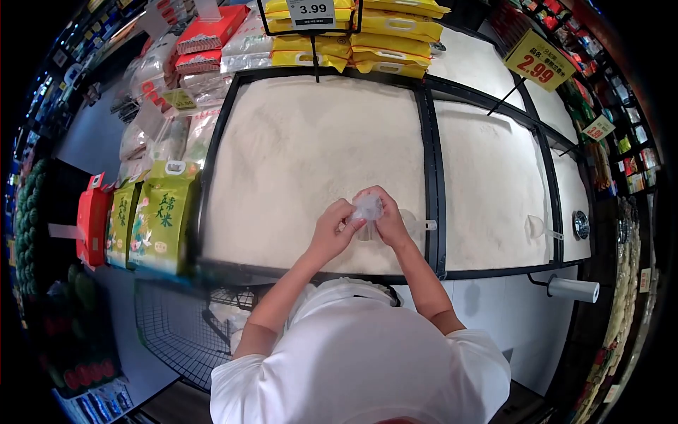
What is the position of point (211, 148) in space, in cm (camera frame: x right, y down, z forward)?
(-45.7, -26.2, 66.9)

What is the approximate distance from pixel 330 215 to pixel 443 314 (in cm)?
31.8

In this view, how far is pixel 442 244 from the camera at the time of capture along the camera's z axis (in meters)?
0.634

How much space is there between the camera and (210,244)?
0.636m

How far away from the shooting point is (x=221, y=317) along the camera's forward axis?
3.204ft

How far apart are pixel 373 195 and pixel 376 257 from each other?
12.61 inches

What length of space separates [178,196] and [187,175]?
9.5 centimetres

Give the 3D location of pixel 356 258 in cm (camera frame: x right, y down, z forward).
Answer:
(5.9, 11.6, 65.4)

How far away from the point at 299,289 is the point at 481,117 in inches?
41.43

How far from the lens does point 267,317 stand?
0.370 meters

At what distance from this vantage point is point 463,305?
144.5 centimetres

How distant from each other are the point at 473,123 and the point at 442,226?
1.723 feet

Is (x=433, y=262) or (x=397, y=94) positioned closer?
(x=433, y=262)

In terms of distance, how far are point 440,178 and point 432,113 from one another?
275 mm

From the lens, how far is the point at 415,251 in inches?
16.54

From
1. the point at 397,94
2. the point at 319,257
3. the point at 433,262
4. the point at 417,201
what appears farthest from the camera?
the point at 397,94

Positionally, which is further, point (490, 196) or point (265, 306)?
point (490, 196)

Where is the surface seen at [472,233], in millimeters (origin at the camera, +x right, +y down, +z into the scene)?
(506, 52, 701)

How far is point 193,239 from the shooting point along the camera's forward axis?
61.5 centimetres

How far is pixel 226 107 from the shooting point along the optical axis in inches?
28.08

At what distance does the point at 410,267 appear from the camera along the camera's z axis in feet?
1.370

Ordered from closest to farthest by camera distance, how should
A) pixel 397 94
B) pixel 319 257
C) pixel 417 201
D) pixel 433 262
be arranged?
1. pixel 319 257
2. pixel 433 262
3. pixel 417 201
4. pixel 397 94

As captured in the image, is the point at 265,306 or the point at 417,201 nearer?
the point at 265,306
